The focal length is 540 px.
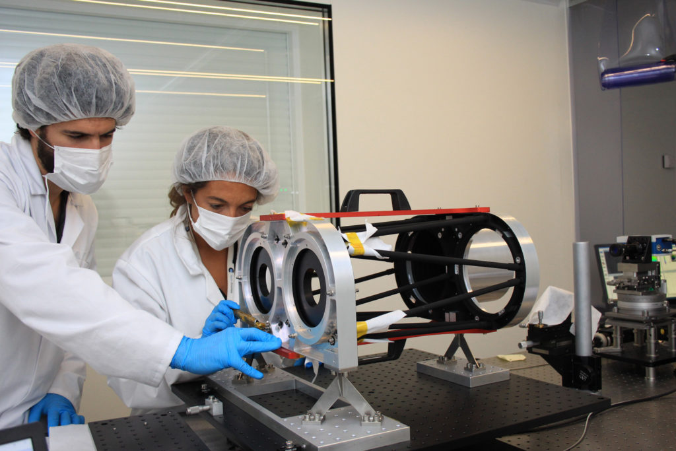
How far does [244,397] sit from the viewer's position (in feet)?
3.61

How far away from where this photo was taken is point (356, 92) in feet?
9.18

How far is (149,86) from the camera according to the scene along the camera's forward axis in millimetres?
2373

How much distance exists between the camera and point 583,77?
3.39 metres

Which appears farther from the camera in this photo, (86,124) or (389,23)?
(389,23)

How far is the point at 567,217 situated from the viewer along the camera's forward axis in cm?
346

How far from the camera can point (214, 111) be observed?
2.50 m

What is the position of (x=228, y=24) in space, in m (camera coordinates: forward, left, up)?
(2.54, 0.51, 0.94)

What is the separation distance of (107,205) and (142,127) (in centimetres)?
36

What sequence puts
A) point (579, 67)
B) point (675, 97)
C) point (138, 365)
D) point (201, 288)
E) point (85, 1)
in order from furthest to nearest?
1. point (579, 67)
2. point (675, 97)
3. point (85, 1)
4. point (201, 288)
5. point (138, 365)

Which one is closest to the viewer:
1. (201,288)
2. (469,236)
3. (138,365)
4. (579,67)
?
(138,365)

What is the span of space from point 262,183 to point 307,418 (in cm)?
82

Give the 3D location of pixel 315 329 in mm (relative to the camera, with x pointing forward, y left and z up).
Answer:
(903, 37, -173)

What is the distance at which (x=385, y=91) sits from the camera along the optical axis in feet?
9.44

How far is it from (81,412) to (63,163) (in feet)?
4.34

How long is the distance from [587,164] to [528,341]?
2325mm

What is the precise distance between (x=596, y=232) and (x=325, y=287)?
2.97 m

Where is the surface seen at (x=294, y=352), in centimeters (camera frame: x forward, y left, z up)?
(98, 8, -23)

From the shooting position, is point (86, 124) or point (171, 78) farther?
point (171, 78)

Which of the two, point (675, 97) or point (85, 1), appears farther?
point (675, 97)

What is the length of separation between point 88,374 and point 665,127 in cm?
309

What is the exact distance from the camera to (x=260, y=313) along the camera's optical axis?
1166 mm

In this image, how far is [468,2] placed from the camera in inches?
124
